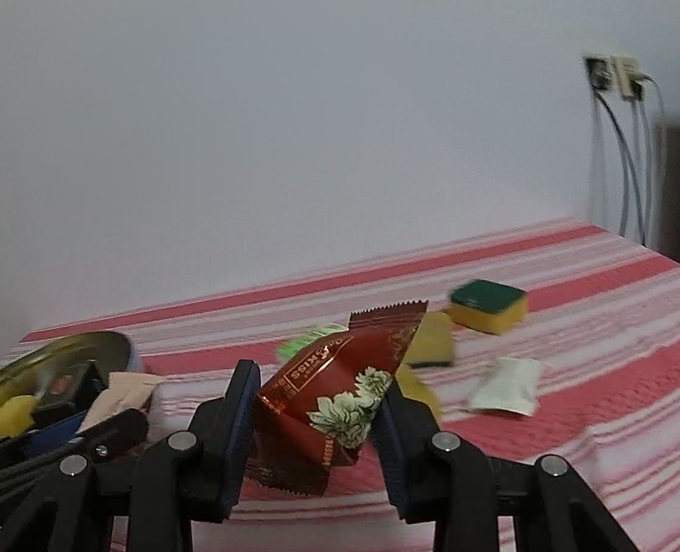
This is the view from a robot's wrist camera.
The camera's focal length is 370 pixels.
1. Is the camera more than 130 mm away from the striped cloth at (x=609, y=402)? Answer in JSON.
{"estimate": true}
2. Pixel (x=161, y=252) and the crumpled dark-red wrapper at (x=331, y=402): which one is nearer to the camera? Answer in JSON.
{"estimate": "crumpled dark-red wrapper at (x=331, y=402)"}
3. am i right that pixel (x=180, y=354) is further from camera than pixel (x=80, y=244)
Answer in JSON.
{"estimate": false}
4. If I drew a straight line from the crumpled dark-red wrapper at (x=331, y=402) to the striped cloth at (x=609, y=402), how long would it be (mm)? Answer in JSON.
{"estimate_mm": 223}
5. Which is nearer in depth, pixel (x=358, y=381) or pixel (x=85, y=158)? Answer in JSON.
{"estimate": "pixel (x=358, y=381)"}
6. I want to know how far pixel (x=601, y=243) is from the camera. Give it in mm. Answer in JSON.
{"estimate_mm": 471}
7. Need depth of pixel (x=138, y=147) from the camera. Give it in mm. Answer in JSON.
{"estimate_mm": 495}
